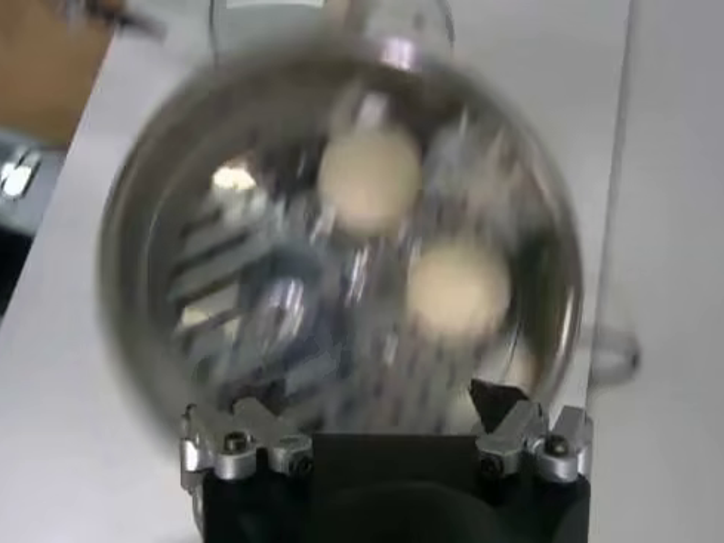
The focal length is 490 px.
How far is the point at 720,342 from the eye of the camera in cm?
50.3

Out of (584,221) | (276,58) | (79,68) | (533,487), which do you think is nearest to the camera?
(533,487)

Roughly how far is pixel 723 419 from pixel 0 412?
0.691 m

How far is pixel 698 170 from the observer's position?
0.546 m

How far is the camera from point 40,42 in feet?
4.224

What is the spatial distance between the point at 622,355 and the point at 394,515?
471 mm

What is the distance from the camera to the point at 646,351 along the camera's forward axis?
1.664ft

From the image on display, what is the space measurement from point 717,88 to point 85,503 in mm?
798

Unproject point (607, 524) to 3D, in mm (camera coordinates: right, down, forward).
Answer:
(237, 244, 466)

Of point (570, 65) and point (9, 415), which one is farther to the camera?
point (570, 65)

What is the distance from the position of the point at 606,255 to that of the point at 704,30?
0.986 feet

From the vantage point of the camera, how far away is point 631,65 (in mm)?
594

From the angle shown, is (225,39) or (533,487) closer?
(533,487)

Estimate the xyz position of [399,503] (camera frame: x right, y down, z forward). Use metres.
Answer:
(0.010, 0.063, 0.130)

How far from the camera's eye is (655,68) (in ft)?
1.915

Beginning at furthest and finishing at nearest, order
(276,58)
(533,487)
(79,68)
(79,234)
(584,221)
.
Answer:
(79,68), (584,221), (79,234), (276,58), (533,487)

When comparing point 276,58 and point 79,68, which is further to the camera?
point 79,68

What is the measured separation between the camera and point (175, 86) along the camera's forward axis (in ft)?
1.661

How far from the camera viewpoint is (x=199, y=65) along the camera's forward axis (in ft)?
1.685

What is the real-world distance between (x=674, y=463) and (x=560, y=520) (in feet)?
1.449

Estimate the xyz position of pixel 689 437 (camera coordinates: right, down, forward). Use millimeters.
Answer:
(325, 165, 481)

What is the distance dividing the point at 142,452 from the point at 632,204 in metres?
0.572

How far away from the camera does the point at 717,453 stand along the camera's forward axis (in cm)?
47.7
